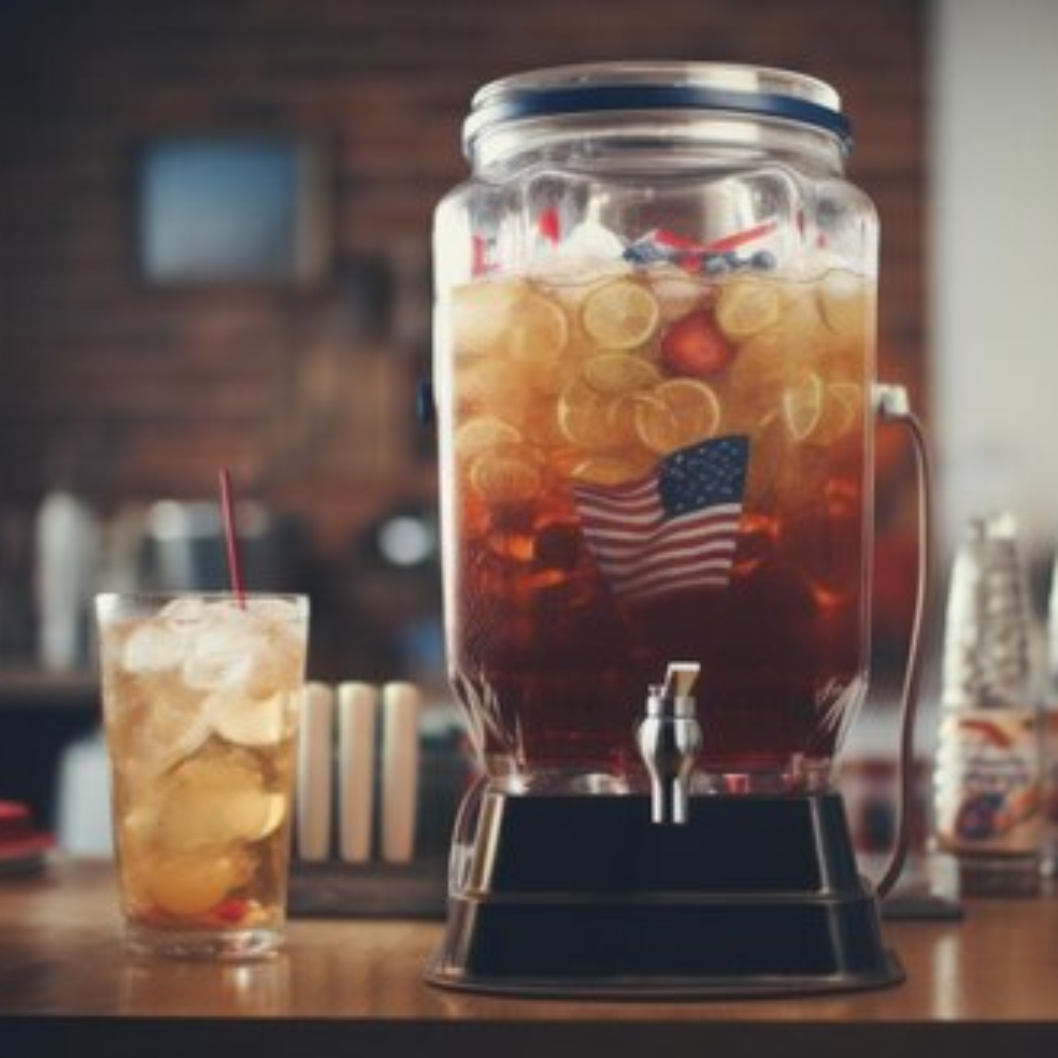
Quick check: width of the glass beverage dispenser?

18 cm

Across, is the tall drinking glass bigger than 15 cm? Reply YES or NO.

NO

camera to the dispenser lid distance pls

133 cm

Along whichever side is longest, how long is the dispenser lid?

16 cm

